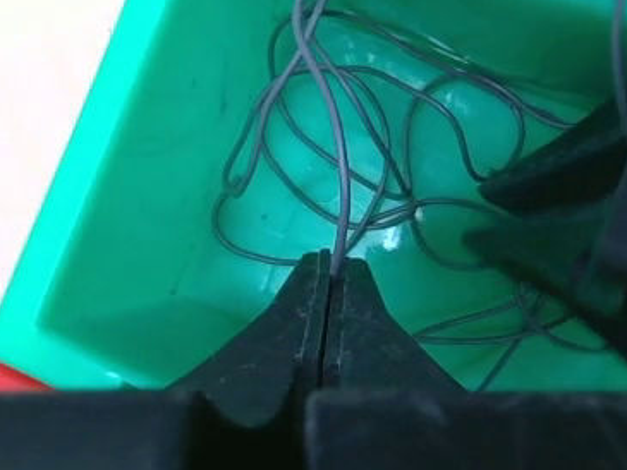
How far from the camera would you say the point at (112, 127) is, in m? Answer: It's about 0.141 metres away.
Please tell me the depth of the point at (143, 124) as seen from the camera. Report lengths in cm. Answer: Maybe 14.8 centimetres.
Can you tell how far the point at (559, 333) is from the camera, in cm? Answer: 19.6 centimetres or so.
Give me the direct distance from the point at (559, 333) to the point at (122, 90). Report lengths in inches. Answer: It's about 5.5 inches.
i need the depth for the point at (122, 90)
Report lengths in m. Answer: 0.141 metres from the camera.
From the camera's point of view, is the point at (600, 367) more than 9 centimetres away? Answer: Yes.
